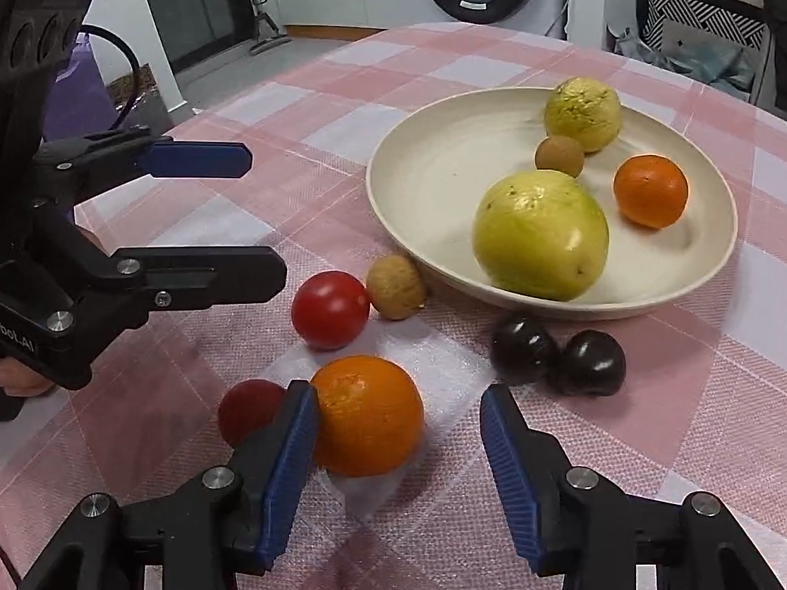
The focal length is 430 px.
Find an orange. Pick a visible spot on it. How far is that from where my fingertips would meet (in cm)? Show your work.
Where the fingertips would meet: pixel (402, 409), depth ≈ 12.9 cm
Orange: pixel (372, 419), depth ≈ 12.9 cm
Forward = object depth − fingertip depth = 12.9 − 12.9 = 0.0 cm
Right of the fingertips ≈ -0.9 cm
Down from the fingertips ≈ 0.3 cm
Total distance = √(forward² + right² + down²) = √(0.0² + (-0.9)² + 0.3²) = 0.9 cm
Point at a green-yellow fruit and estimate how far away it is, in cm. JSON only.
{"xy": [541, 234], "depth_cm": 14.4}
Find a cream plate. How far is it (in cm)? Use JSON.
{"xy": [431, 170], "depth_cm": 25.5}
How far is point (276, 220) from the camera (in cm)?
25.0
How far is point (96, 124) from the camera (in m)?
1.094
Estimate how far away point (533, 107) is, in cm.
27.5
